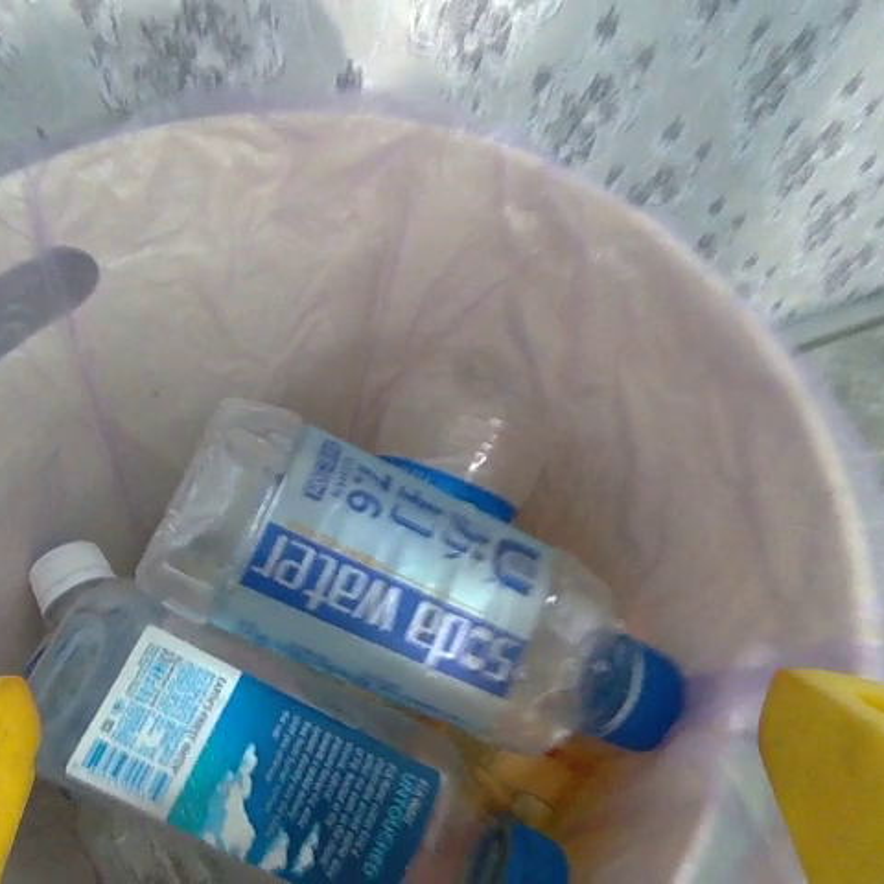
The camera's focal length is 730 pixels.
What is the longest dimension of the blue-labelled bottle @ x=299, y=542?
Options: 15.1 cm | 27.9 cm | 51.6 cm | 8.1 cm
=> 15.1 cm
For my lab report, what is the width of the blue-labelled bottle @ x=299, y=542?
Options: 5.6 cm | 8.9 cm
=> 5.6 cm
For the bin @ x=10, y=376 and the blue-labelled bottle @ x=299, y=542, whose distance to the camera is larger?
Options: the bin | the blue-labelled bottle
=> the bin
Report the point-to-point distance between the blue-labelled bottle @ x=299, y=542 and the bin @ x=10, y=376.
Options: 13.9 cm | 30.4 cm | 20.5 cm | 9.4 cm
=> 13.9 cm
